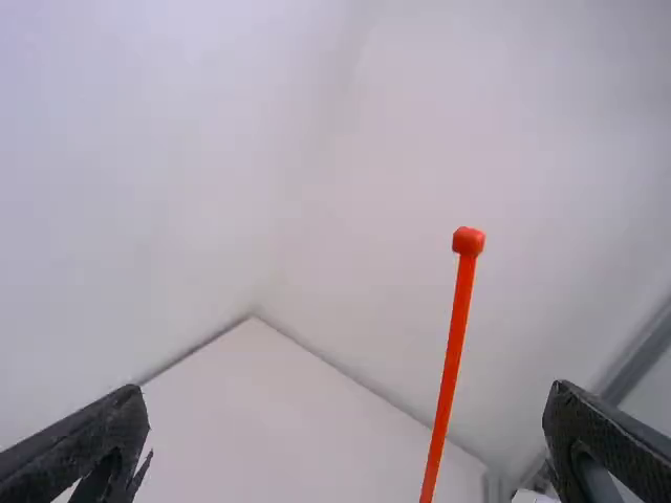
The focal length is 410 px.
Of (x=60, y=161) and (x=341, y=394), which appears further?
(x=341, y=394)

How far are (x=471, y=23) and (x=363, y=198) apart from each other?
0.416 m

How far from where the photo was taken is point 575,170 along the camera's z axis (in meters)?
0.797

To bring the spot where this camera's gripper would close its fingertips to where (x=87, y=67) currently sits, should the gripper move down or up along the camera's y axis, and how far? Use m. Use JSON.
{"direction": "up", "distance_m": 0.204}

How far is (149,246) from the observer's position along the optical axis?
0.575m

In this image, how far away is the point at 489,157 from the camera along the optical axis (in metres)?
0.844

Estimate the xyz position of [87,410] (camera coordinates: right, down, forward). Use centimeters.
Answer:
(-4.9, 2.9, 7.7)

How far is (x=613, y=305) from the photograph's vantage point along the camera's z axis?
0.822 metres

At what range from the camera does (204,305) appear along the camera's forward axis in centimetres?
81.7

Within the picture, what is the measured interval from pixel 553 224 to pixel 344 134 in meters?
0.487

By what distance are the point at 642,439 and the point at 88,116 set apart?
1.537 ft

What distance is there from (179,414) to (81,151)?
1.592 ft

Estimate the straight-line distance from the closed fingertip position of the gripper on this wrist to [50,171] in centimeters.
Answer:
41.8

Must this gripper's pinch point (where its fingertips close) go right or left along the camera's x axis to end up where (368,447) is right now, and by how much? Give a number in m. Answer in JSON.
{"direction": "right", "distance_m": 0.049}

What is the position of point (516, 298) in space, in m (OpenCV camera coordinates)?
(0.370, 0.092, 0.879)

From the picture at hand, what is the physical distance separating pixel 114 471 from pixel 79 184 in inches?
16.72

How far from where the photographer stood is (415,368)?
0.983 metres

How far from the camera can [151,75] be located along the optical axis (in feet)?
1.418

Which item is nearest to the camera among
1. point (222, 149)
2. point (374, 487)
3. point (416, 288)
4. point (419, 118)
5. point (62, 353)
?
point (62, 353)

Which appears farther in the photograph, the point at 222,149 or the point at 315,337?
the point at 315,337

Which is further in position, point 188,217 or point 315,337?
point 315,337

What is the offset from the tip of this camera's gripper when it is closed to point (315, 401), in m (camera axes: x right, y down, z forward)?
(-0.065, 0.286, 0.800)

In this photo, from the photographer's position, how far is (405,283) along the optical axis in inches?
37.48

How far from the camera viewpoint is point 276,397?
85.3 centimetres

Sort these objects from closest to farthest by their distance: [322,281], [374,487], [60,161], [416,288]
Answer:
[60,161]
[374,487]
[416,288]
[322,281]

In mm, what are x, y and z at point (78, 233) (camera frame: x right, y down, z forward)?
(-296, -25, 450)

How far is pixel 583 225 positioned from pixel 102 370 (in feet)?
2.947
